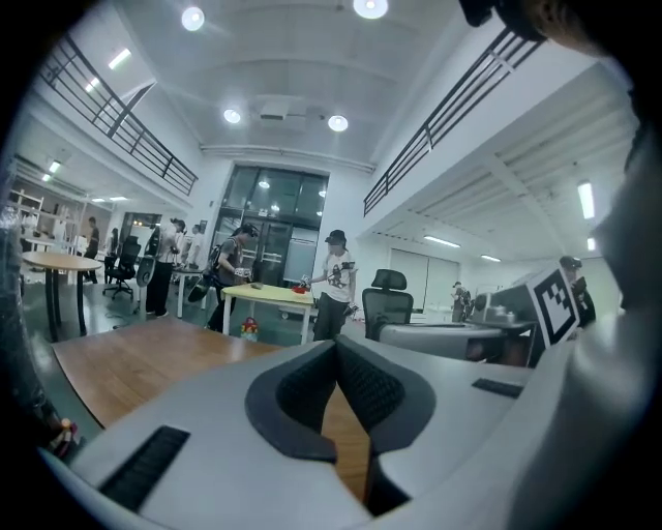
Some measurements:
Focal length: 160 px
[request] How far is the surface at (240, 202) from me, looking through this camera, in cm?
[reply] The depth is 446.5 centimeters.
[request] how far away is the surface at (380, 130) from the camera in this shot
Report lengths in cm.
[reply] Close to 334.7 centimeters.
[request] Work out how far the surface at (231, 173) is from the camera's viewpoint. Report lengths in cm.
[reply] 428.2 centimeters, roughly.
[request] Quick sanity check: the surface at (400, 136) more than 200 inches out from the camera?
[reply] no
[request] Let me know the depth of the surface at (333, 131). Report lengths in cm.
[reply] 364.4 centimeters from the camera.
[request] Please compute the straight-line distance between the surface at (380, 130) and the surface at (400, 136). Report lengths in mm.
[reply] That's roughly 742 millimeters.
